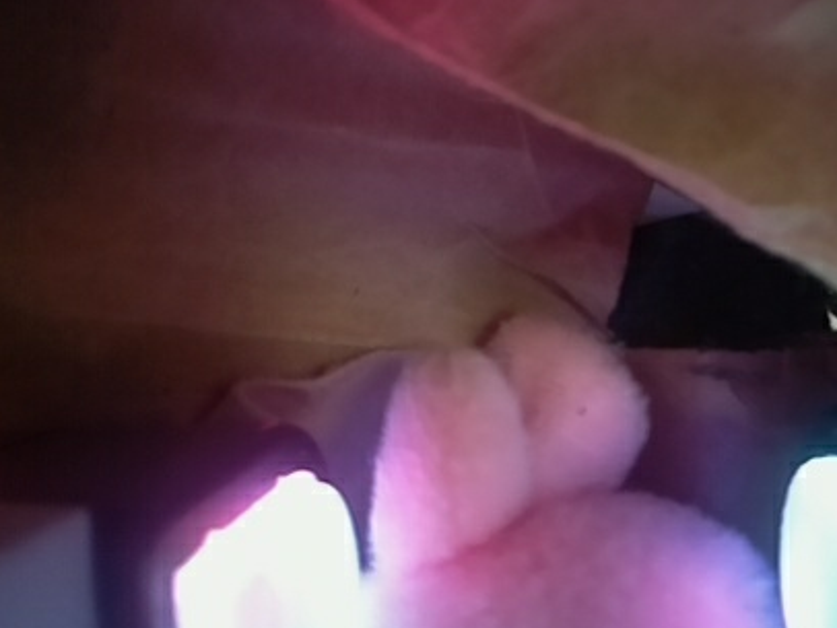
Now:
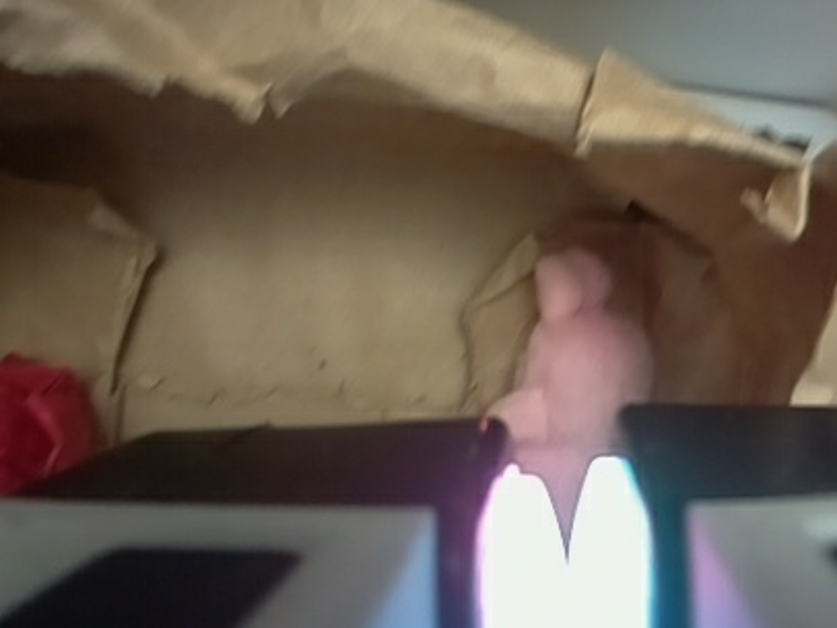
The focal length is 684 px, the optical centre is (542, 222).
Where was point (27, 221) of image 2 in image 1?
out of view
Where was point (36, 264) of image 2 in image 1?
out of view
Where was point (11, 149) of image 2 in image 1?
out of view
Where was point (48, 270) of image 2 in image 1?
out of view
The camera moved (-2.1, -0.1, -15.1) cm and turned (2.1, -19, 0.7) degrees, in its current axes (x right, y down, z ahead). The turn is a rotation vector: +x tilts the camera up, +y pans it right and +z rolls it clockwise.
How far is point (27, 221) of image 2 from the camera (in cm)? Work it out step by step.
In image 1: out of view, so can't triangulate
Depth by eye ~ 18.0 cm
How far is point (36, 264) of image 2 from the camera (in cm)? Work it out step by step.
In image 1: out of view, so can't triangulate
Depth by eye ~ 18.0 cm
